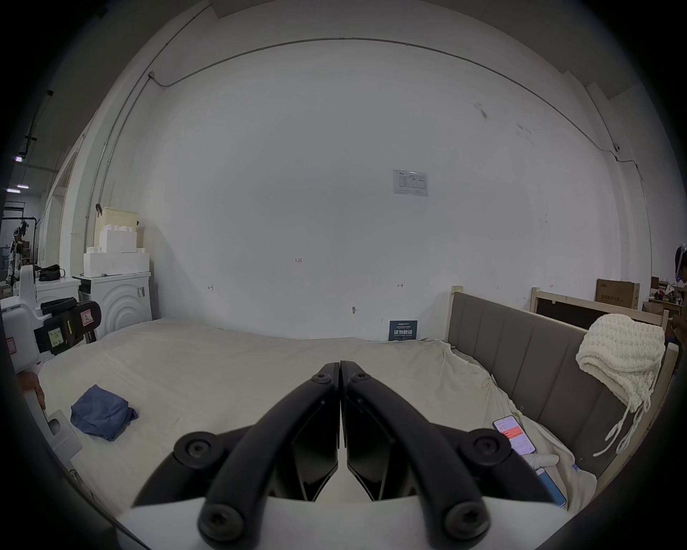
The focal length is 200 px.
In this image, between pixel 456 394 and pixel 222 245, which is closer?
pixel 456 394

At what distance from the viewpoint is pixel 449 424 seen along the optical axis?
0.429m

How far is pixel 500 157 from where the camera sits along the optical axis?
1.083 metres

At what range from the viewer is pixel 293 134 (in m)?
1.131

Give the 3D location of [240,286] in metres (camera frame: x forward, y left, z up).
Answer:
(1.202, 0.665, -0.071)

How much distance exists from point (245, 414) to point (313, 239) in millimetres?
952

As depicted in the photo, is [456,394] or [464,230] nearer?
[456,394]

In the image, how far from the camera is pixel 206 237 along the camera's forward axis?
1189 millimetres

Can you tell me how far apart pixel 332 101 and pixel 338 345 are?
162.5 centimetres

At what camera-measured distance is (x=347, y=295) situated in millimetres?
1191

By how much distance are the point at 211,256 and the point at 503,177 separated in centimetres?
218.1

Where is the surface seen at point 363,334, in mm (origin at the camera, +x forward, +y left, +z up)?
(1200, -116, -356)

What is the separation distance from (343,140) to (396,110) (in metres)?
0.487

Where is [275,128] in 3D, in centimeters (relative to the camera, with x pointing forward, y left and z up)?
(112.8, 47.9, 102.6)

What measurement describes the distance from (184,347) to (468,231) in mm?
1780

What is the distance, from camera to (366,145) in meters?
1.130

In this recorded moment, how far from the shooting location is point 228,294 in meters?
1.207

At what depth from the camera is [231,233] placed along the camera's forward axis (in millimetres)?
1183

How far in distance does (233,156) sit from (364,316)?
1417 millimetres

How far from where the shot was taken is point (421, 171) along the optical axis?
113.4cm
